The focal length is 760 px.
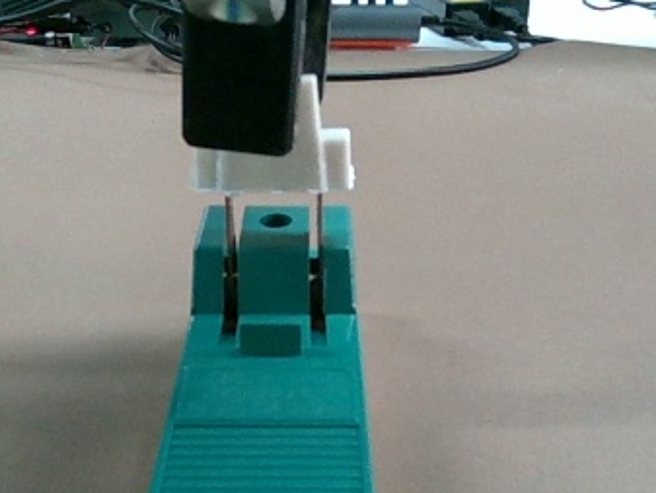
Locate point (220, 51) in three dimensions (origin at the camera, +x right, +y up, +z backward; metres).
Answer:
(-0.022, 0.040, -0.159)

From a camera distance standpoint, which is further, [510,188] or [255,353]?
[510,188]

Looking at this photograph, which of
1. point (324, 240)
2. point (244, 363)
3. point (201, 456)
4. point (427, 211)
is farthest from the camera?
point (427, 211)

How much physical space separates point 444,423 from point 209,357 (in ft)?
0.229

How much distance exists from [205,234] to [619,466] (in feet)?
0.400

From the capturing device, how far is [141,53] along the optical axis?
61.3 centimetres

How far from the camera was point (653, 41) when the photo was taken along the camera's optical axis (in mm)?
661

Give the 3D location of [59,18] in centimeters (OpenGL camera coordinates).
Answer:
(-22.5, 19.0, -64.0)

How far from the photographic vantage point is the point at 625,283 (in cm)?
27.5

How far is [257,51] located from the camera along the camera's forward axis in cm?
15.8

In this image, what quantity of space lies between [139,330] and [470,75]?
37.5 cm

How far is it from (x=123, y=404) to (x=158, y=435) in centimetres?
1.9

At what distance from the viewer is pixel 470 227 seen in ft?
1.049

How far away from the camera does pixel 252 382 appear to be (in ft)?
0.555

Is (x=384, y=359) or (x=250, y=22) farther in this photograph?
(x=384, y=359)

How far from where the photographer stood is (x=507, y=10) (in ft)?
2.332

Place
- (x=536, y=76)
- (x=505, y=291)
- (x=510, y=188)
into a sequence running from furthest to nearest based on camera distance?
(x=536, y=76), (x=510, y=188), (x=505, y=291)

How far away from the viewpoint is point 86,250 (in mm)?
301

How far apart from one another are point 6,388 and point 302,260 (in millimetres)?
100

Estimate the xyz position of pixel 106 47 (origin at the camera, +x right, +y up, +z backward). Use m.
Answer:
(-0.182, 0.163, -0.628)

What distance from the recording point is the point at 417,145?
16.28 inches

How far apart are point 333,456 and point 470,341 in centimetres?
10.2

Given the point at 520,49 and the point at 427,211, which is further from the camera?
the point at 520,49
